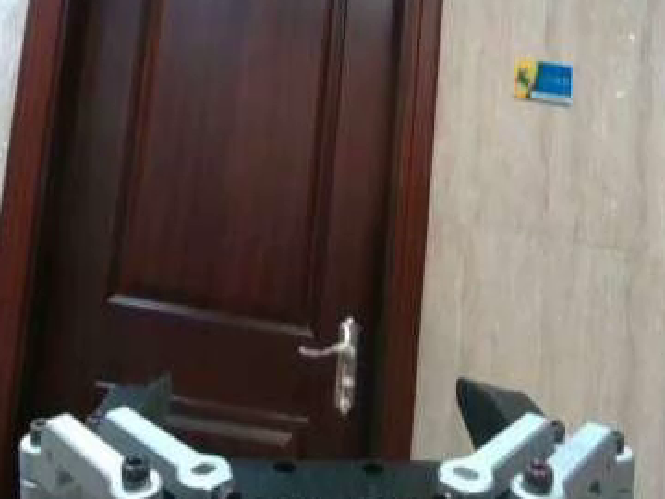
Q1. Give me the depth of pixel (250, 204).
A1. 1.29 m or so.

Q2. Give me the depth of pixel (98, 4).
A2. 1.26 m or so.

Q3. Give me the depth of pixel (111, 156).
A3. 1.25 m or so.

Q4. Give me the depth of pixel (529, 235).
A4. 1.24 m or so.

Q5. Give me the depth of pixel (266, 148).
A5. 1.30 m or so.

